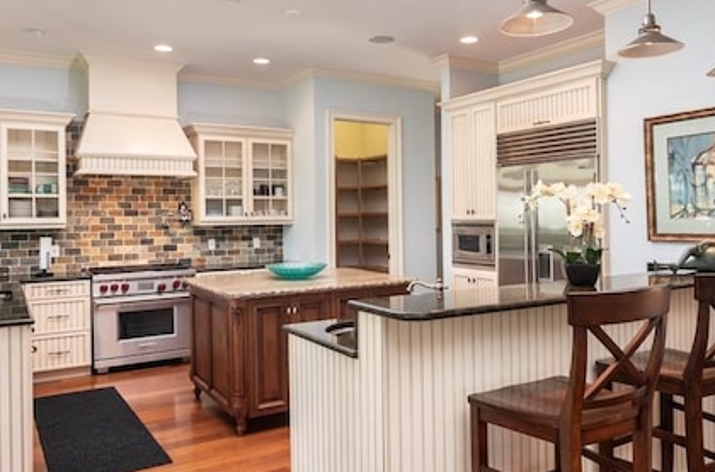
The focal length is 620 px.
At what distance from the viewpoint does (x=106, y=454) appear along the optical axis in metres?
3.58

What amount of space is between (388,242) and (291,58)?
223 cm

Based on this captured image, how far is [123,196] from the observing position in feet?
19.6

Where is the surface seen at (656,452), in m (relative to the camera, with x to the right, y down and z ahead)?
(1.46, 1.06, 3.10)

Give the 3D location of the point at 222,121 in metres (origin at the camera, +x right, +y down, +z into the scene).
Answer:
(-1.42, -1.20, 6.44)

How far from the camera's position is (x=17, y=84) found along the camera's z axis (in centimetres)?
542

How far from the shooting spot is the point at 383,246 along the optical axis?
724 centimetres

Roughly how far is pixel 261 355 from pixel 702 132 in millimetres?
2999

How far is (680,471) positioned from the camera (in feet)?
10.00

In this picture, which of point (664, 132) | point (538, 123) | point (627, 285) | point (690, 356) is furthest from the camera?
point (538, 123)

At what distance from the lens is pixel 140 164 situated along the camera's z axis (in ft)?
18.2

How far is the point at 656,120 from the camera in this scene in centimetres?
397

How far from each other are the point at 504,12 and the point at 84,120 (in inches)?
151

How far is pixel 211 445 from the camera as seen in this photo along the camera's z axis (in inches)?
146

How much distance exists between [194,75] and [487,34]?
2.96 m

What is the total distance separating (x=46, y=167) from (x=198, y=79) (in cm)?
174

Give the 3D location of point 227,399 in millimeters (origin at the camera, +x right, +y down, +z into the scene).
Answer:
(-821, 1025, 3925)

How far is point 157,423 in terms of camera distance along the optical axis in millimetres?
4094

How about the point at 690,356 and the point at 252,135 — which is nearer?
the point at 690,356

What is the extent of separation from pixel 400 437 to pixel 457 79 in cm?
423

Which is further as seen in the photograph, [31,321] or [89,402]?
[89,402]

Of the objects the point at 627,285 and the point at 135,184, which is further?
the point at 135,184

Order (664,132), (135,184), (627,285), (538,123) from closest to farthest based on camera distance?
1. (627,285)
2. (664,132)
3. (538,123)
4. (135,184)
